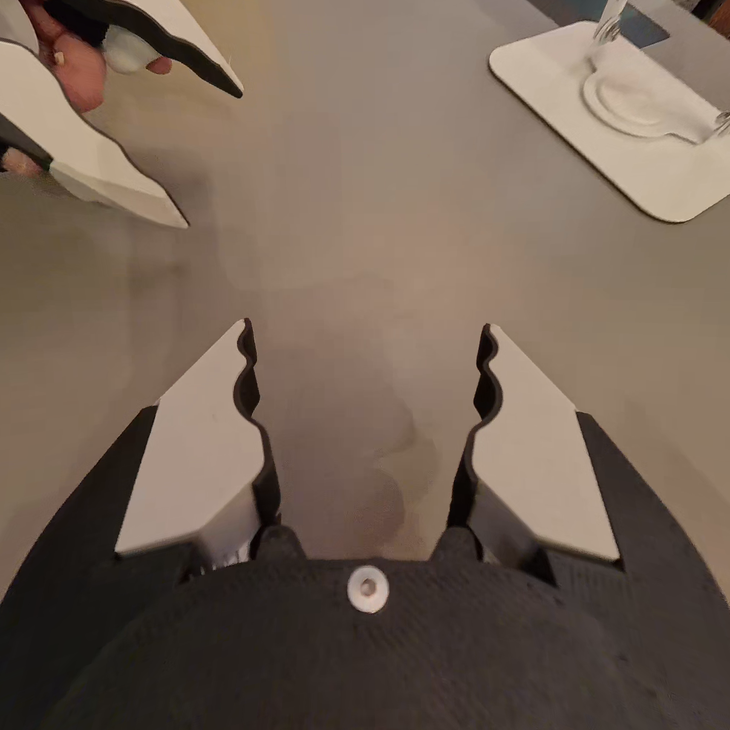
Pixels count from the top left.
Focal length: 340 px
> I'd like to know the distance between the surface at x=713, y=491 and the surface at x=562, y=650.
22.0 centimetres
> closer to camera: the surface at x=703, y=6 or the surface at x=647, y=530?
the surface at x=647, y=530
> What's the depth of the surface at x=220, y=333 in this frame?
19.0 centimetres
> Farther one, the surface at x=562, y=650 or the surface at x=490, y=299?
the surface at x=490, y=299
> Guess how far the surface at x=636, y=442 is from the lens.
19.4 centimetres
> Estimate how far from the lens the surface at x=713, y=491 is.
18.8 centimetres
